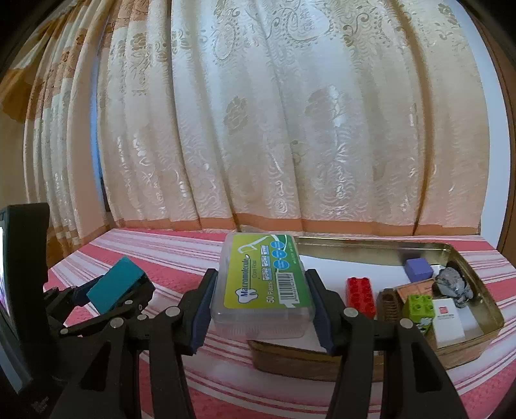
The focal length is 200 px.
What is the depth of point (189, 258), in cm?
37.1
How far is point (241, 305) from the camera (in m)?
0.09
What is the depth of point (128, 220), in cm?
55.0
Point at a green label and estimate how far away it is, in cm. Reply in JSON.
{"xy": [266, 275], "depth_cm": 10.6}
